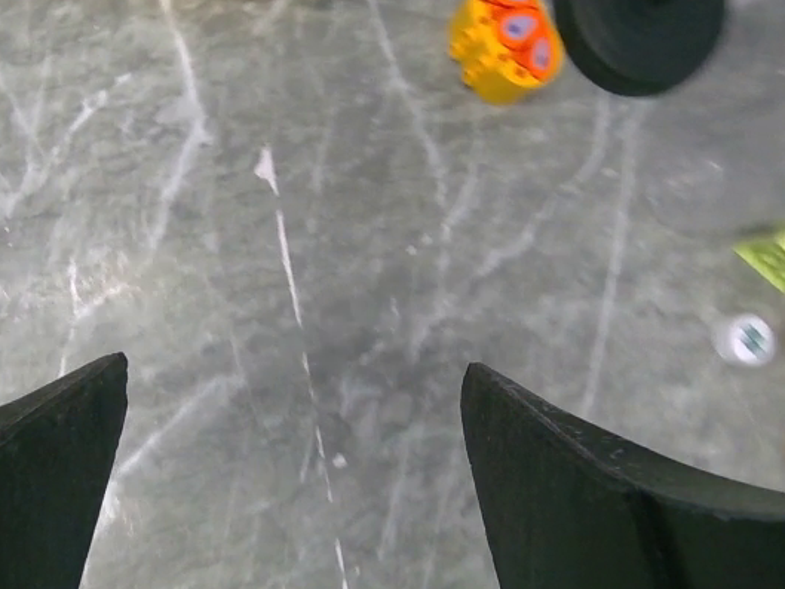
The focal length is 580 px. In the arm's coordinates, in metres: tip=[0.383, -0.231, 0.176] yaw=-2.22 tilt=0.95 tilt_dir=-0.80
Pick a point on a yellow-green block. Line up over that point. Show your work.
Yellow-green block: at (769, 254)
Spot straight below the gripper: (246, 349)
Offset right in the image: about 0.307 m
Offset up in the image: about 0.059 m
Image right, in the arm's axes = (cos(yaw), sin(yaw)) = (cos(-2.22), sin(-2.22)) = (-0.605, -0.797)
Image up, in the arm's axes = (-sin(yaw), cos(yaw)) = (0.797, -0.605)
Move = offset right * image right + offset up * image up = 0.307 * (-0.605, -0.797) + 0.059 * (0.797, -0.605) = (-0.139, -0.280) m
New position = tip + move = (0.383, -0.231) + (-0.139, -0.280) = (0.244, -0.511) m
Distance to move = sqrt((-0.139)^2 + (-0.280)^2) = 0.313 m
Already lined up (within 0.02 m)? 0.313 >= 0.02, so no
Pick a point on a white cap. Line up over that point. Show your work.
White cap: at (745, 341)
Spot straight below the gripper: (246, 349)
Offset right in the image: about 0.297 m
Offset up in the image: about 0.006 m
Image right, in the arm's axes = (cos(yaw), sin(yaw)) = (cos(-2.22), sin(-2.22)) = (-0.605, -0.797)
Image up, in the arm's axes = (-sin(yaw), cos(yaw)) = (0.797, -0.605)
Move = offset right * image right + offset up * image up = 0.297 * (-0.605, -0.797) + 0.006 * (0.797, -0.605) = (-0.175, -0.240) m
New position = tip + move = (0.383, -0.231) + (-0.175, -0.240) = (0.208, -0.471) m
Distance to move = sqrt((-0.175)^2 + (-0.240)^2) = 0.297 m
Already lined up (within 0.02 m)? 0.297 >= 0.02, so no
